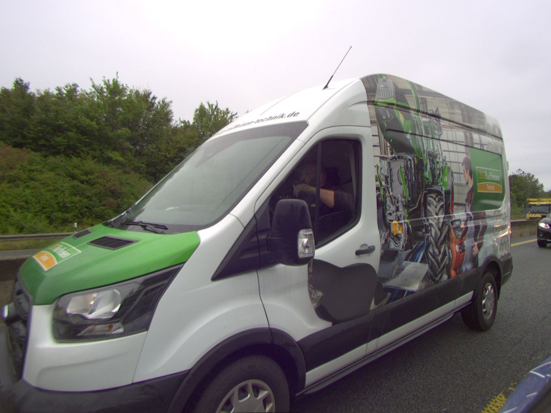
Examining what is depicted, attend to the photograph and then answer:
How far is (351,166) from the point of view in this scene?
9.56 ft

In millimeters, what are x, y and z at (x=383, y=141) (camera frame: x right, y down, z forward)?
(878, -504, 2798)

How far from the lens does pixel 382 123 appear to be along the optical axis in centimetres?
278

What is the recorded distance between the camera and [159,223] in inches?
93.0

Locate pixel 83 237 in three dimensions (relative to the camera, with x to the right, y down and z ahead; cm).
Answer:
(-133, 21, 235)

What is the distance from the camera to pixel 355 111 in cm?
259

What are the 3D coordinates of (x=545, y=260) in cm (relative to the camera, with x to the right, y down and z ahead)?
(770, 147, 998)

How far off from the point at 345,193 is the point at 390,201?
1.54 ft

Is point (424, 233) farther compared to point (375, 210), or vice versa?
point (424, 233)

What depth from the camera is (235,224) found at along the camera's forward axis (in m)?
3.95

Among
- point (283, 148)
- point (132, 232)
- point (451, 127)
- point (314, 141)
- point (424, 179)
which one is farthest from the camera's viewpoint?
point (451, 127)

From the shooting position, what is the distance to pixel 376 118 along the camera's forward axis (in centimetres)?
276

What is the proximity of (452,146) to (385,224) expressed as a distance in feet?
4.93

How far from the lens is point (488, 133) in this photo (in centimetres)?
444

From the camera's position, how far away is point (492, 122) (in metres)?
4.57

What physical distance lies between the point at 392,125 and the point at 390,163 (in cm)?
31

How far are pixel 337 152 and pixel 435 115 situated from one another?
1119 mm

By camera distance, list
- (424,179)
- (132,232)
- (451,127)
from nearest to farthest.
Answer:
(132,232) < (424,179) < (451,127)

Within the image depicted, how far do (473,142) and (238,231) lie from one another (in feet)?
9.41

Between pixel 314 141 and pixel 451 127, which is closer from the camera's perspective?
pixel 314 141

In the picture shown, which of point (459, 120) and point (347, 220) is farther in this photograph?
point (459, 120)

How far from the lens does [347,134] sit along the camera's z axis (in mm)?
2508

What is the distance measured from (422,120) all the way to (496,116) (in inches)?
90.1
